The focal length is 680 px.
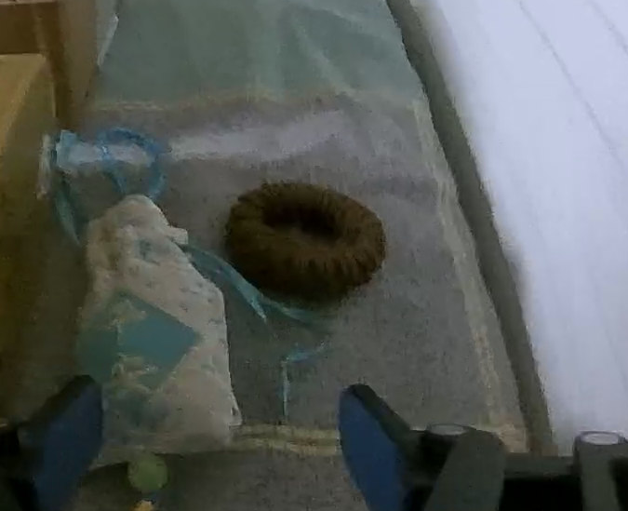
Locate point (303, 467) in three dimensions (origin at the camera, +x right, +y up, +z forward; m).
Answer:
(-0.002, -0.055, 0.176)

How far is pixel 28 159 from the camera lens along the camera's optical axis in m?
0.191

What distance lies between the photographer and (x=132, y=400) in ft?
0.535

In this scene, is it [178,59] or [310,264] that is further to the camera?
[178,59]

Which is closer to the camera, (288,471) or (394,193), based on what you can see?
(288,471)

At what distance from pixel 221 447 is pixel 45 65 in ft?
0.422

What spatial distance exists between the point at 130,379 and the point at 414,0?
307 mm

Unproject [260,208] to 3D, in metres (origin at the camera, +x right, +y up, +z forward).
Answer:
(-0.017, 0.015, 0.215)

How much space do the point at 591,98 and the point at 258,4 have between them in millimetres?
204

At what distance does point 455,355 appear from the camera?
211 mm

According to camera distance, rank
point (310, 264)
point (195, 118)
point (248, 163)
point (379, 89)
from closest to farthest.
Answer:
point (310, 264), point (248, 163), point (195, 118), point (379, 89)

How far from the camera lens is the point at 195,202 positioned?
23.3 cm

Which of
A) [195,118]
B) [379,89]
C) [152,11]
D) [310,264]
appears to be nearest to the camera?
[310,264]

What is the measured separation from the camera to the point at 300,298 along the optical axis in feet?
0.683

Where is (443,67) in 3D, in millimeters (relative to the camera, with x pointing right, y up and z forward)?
(67, 94, 339)

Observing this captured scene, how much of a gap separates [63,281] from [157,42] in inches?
6.04

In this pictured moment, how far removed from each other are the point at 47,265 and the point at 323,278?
86 millimetres

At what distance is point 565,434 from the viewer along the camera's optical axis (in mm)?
198

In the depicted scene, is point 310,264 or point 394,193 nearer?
point 310,264

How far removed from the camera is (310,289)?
0.205 metres

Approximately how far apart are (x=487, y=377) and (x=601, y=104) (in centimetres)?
8.8

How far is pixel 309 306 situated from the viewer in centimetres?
21.0

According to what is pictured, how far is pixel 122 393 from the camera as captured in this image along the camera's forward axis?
164 millimetres
